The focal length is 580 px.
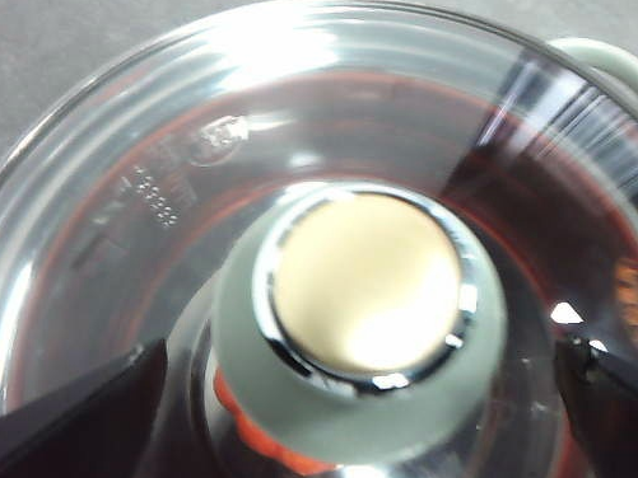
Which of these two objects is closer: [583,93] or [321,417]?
[321,417]

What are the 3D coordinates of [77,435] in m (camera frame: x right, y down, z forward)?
(-0.040, 0.032, 0.099)

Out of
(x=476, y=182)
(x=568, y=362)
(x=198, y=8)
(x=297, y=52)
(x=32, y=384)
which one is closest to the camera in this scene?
(x=568, y=362)

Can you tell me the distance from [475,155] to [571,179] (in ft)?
0.122

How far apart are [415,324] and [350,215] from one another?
1.09 inches

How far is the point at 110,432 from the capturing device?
10.9cm

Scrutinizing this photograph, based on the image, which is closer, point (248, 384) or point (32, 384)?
point (248, 384)

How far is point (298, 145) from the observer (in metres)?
0.225

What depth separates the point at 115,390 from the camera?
11.0 centimetres

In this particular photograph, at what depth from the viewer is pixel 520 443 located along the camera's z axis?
23.0cm

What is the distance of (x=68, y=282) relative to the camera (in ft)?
0.648

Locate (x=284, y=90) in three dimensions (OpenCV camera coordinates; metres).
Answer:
(-0.012, -0.054, 0.212)

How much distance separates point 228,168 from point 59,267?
0.067 m

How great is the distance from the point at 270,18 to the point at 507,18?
0.234m

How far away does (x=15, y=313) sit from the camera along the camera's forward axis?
186 mm

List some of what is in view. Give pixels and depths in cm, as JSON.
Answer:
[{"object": "lid knob", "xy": [367, 313], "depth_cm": 11.9}]

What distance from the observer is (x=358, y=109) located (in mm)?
220

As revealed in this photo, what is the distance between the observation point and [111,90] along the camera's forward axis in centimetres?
19.7
